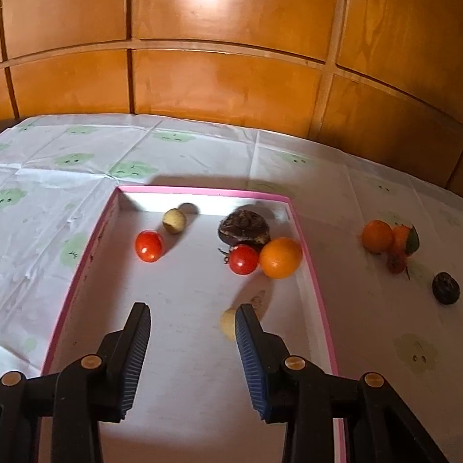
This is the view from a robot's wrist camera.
Hey, how wide's the tomato? Answer: 26 mm
As seen in the photo, which lies farther from the camera: the orange or the desk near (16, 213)? Answer: the desk
Can you see whether the tomato or the tangerine is farther from the camera? Answer: the tangerine
Depth estimate for the dark lumpy fruit near (245, 229), please. Answer: 241 mm
Which of the tray or the small red fruit near (396, 262) is the shorter distance from the camera? Answer: the tray
